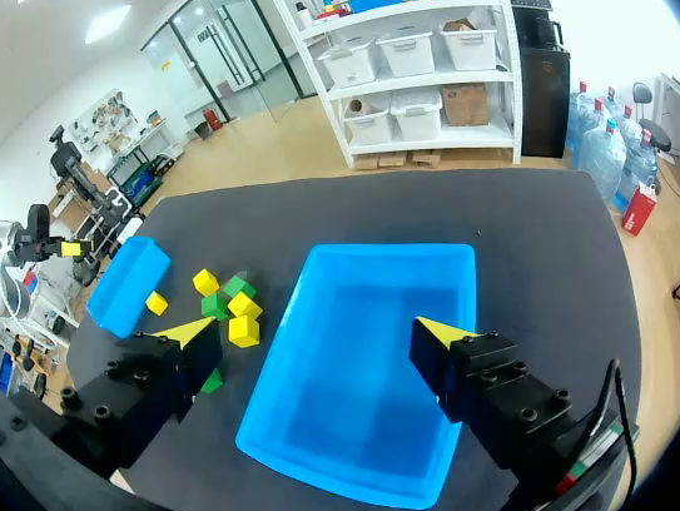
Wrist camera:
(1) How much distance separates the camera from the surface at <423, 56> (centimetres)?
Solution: 97.6 centimetres.
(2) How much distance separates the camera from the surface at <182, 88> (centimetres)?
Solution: 330.6 centimetres.
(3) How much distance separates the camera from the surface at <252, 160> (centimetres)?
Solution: 235.7 centimetres.
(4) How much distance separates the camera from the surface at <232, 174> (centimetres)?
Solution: 235.2 centimetres.
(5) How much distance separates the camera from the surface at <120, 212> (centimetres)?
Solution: 234.3 centimetres.
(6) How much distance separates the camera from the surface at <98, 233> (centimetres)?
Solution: 243.2 centimetres.
